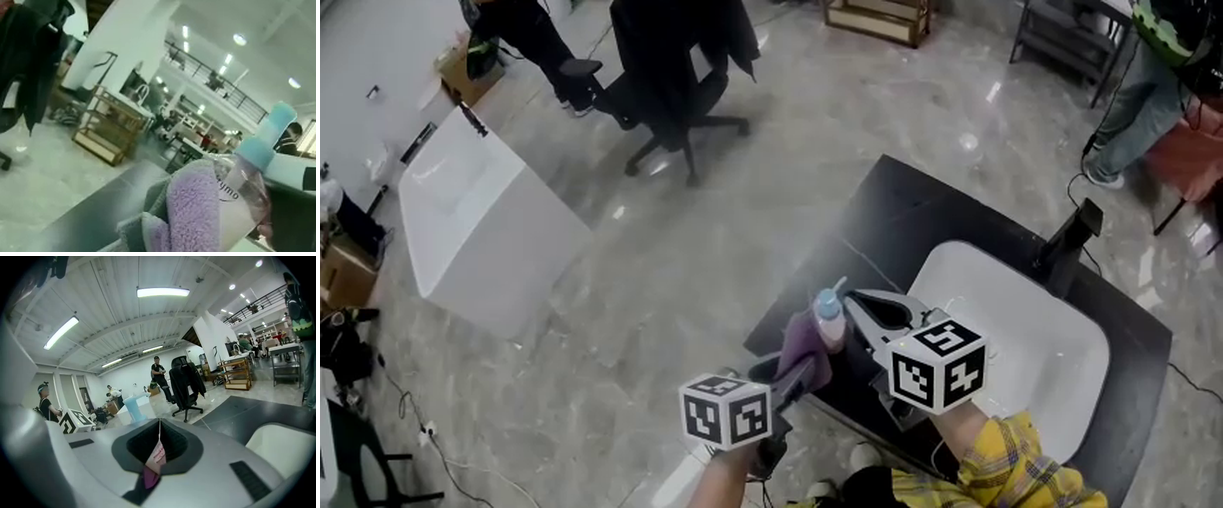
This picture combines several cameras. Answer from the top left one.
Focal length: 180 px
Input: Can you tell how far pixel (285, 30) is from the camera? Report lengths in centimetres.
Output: 218.8 centimetres
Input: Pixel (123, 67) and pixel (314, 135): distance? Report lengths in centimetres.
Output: 710.6 centimetres
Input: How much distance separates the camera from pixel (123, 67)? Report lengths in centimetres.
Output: 289.2 centimetres
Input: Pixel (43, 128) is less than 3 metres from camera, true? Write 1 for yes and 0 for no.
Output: 1
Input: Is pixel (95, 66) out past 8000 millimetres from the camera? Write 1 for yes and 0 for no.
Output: 0
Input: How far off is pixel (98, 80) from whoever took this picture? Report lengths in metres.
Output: 3.288 metres
